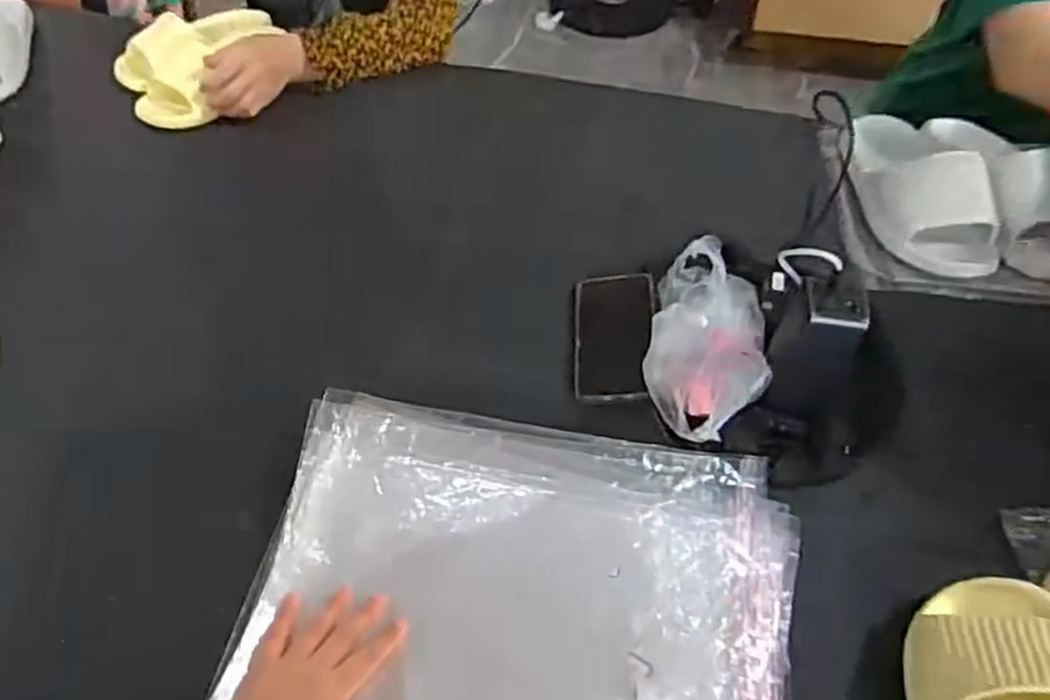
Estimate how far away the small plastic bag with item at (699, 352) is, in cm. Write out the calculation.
Opposite edges: (692, 240), (719, 442)
Physical size parallel to the image plane ≈ 18.5 cm
Size in pixels = √((719 − 692)² + (442 − 240)²) = 204 px
Focal length ≈ 740 px
Distance = focal length × physical size ÷ size in pixels = 740 × 18.5 ÷ 204 = 67.1 cm
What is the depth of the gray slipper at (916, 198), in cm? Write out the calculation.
Opposite edges: (927, 126), (927, 275)
Physical size parallel to the image plane ≈ 16.0 cm
Size in pixels = 275 − 126 = 149 px
Distance = focal length × physical size ÷ size in pixels = 740 × 16.0 ÷ 149 = 79.5 cm
